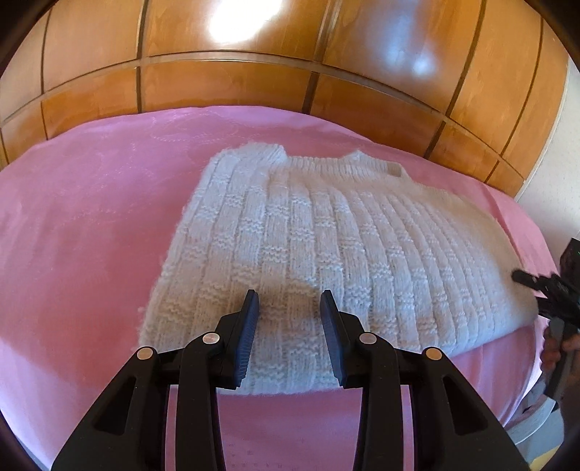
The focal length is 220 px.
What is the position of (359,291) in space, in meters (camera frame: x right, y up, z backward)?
(0.042, -0.030, -0.129)

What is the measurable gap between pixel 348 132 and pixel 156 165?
39.7 cm

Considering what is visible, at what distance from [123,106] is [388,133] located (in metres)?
0.647

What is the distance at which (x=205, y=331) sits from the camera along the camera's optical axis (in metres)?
0.104

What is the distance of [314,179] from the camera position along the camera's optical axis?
8.20 inches

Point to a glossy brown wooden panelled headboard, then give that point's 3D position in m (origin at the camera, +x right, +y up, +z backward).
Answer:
(236, 87), at (-0.109, 0.318, -0.372)

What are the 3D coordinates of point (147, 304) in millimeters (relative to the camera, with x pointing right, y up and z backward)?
(-99, -44, -129)

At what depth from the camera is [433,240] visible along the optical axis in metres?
0.168

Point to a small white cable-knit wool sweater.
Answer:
[326, 246]

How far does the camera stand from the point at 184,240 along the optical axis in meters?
0.137

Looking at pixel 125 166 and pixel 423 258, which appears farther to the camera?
pixel 125 166

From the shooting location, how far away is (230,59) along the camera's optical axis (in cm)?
32.5

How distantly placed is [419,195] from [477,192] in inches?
17.19

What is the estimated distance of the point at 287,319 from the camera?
11.6cm

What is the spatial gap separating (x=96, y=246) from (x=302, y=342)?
18.8 cm

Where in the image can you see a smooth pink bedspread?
(83, 225)

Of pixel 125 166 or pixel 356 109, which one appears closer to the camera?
pixel 125 166

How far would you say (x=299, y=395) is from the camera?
0.358 feet

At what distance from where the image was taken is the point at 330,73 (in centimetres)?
36.7

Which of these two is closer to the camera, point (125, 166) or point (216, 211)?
point (216, 211)
